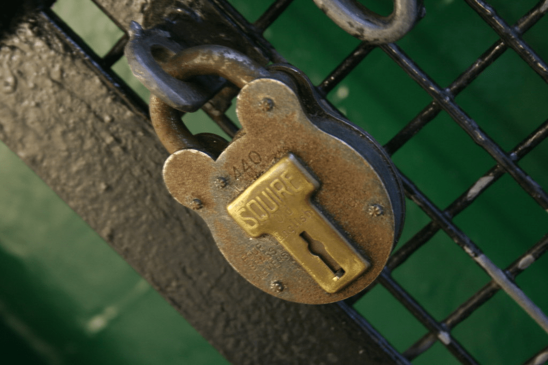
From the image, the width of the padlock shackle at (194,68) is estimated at 30 millimeters.
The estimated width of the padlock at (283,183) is 48 millimeters.
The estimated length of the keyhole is 16 millimeters.
